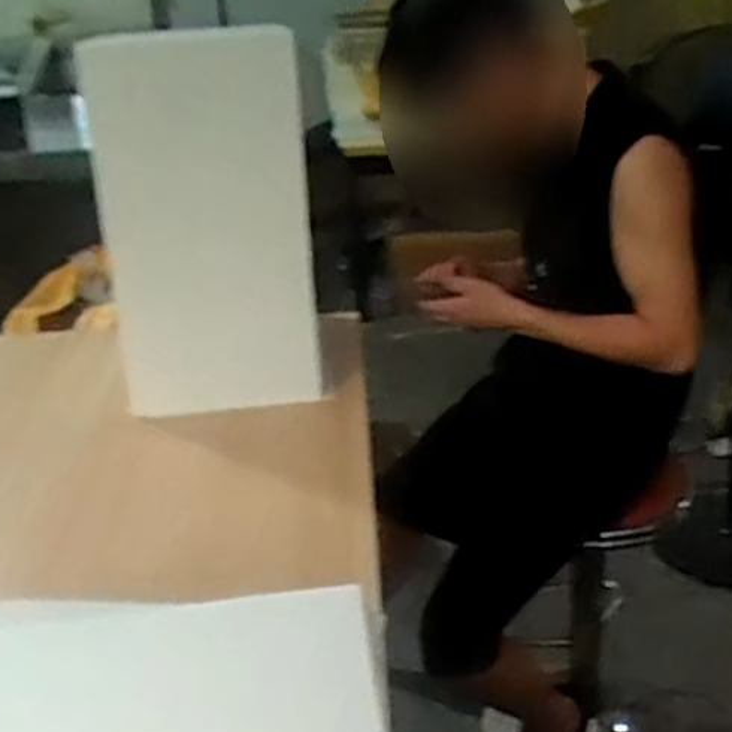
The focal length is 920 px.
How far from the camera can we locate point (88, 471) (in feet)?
3.644

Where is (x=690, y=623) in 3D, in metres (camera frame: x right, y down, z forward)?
(0.657, 0.521, 1.865)

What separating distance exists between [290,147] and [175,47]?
181 millimetres

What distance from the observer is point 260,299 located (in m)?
1.273

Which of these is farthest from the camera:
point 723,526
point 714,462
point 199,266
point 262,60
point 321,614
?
point 714,462

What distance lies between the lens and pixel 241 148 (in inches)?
46.05

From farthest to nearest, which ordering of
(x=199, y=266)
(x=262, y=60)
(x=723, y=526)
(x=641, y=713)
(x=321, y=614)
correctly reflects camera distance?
(x=723, y=526)
(x=641, y=713)
(x=199, y=266)
(x=262, y=60)
(x=321, y=614)

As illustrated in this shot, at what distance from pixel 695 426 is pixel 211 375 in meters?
1.901

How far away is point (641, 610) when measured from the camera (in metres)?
1.821

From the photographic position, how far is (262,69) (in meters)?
1.119

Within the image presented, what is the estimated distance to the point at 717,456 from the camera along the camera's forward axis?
2.555 meters

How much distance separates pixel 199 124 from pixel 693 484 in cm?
175.2

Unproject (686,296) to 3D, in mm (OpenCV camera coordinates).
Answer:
(424, -92, 1214)

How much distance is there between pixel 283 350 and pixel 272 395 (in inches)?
3.07

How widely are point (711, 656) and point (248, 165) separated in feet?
4.551

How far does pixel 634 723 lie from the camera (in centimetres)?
170.1

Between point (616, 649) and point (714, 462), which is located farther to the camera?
point (714, 462)

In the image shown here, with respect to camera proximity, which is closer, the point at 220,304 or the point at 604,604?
the point at 220,304

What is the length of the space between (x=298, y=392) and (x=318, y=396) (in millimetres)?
35

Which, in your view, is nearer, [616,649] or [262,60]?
[262,60]

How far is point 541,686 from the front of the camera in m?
1.546

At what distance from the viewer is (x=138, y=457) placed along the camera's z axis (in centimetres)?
111.1

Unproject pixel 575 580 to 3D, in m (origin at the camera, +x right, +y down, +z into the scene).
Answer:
(0.400, 0.408, 1.760)
